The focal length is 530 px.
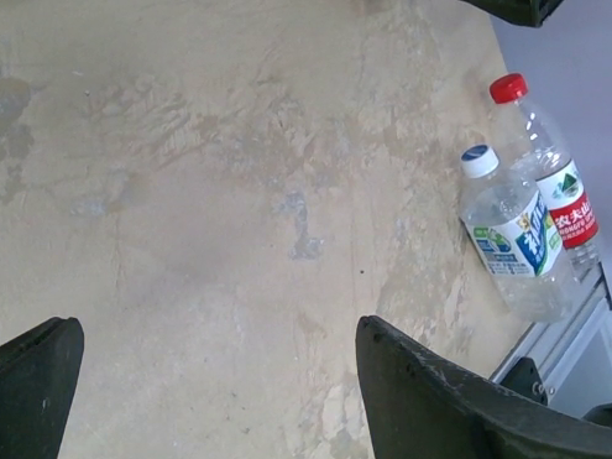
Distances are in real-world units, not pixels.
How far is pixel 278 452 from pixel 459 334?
23.7 centimetres

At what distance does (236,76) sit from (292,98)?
0.172 ft

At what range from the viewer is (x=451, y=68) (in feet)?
1.822

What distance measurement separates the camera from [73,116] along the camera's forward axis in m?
0.311

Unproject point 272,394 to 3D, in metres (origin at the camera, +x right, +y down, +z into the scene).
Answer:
(-0.026, 0.125, 0.401)

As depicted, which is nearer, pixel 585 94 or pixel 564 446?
pixel 564 446

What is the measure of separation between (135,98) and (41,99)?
0.060 m

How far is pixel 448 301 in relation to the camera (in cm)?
54.1

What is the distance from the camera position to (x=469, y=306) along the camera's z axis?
0.562 m

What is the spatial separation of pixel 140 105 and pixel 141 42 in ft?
0.137

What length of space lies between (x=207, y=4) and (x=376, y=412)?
13.02 inches

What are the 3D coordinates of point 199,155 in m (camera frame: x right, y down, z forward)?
(-0.075, -0.052, 0.367)

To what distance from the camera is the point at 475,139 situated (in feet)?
1.891

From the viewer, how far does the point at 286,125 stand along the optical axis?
417mm

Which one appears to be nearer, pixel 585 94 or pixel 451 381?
pixel 451 381

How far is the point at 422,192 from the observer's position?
0.520 meters

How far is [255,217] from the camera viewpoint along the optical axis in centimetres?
39.6

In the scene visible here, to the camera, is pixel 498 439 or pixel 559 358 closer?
pixel 498 439

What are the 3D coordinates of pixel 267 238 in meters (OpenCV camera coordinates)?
(-0.030, 0.007, 0.402)

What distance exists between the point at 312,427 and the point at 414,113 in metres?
0.297

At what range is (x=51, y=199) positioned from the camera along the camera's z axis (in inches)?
11.84

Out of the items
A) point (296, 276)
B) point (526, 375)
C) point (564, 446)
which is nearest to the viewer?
point (564, 446)

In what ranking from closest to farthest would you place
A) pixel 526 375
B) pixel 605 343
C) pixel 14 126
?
pixel 14 126, pixel 526 375, pixel 605 343
